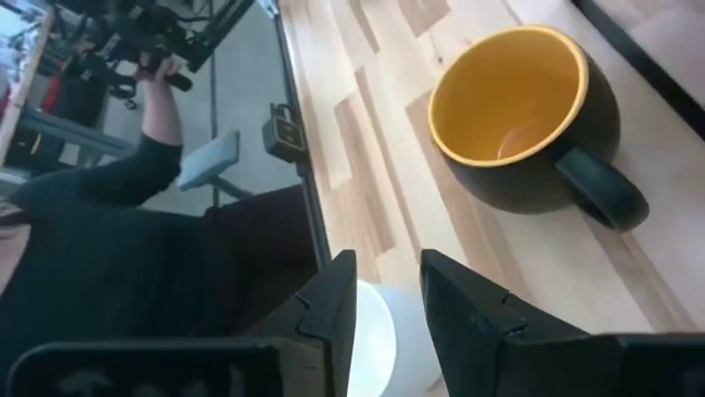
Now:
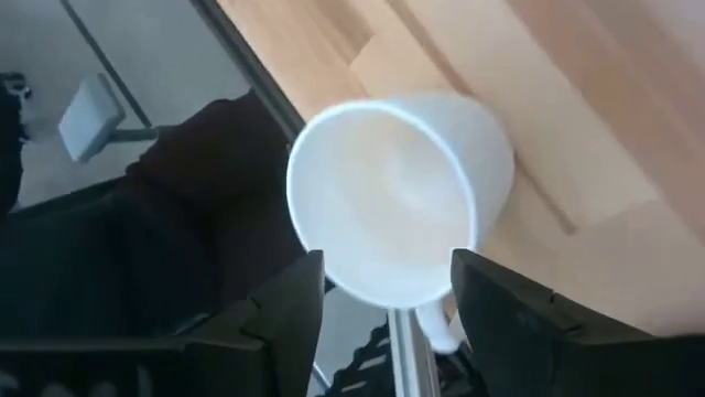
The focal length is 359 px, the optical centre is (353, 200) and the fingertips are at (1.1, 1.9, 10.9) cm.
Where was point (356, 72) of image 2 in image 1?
[378, 264]
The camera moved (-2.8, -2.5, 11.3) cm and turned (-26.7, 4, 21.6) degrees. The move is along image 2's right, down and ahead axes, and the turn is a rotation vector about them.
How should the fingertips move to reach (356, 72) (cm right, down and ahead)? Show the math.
In image 1: (378, 264)
Lens distortion: small
With the camera's turn undone = (378, 264) rotated by (26.7, -4, -21.6) degrees = (343, 88)
Shift in y = 88 - 72 = 16 px
Pixels from centre = 88 - 200 = -112 px
Depth = (focal length · move down - pixels from centre · move ahead) / shift = (359 · (-2.5) - (-112) · 11.3) / 16 = (-897.5 - (-1265.6)) / 16 = 368.1 / 16 = 23.0 cm
Right of the camera = (x - centre x) · depth / focal length = (356 - 353) · 23.0 / 359 = 0.2 cm
Down from the camera = (y - centre y) · depth / focal length = (72 - 200) · 23.0 / 359 = -8.2 cm
Offset = (right, down, depth) - fingertips = (0.2, -8.2, 23.0) - (1.1, 1.9, 10.9) = (-0.9, -10.1, 12.1) cm
Would the fingertips close on that exact spot? no
